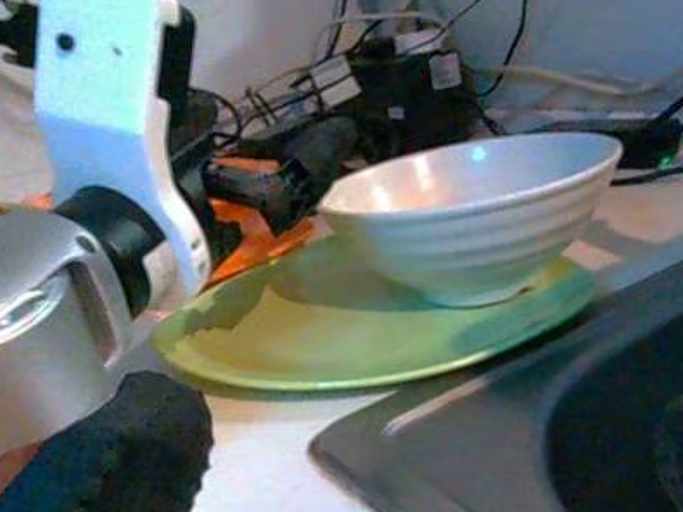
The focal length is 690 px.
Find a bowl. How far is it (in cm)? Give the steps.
Position in the image: (472, 213)
Edge pixels: (346, 245), (597, 203)
Size in pixels = √((597 − 346)² + (245 − 203)²) = 254 px
Actual size ≈ 12.2 cm
Depth = focal length × actual size ÷ size in pixels = 690 × 12.2 ÷ 254 = 33.1 cm
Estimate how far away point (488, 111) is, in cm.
79.8
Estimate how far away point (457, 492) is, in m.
0.25
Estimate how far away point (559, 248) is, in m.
0.34
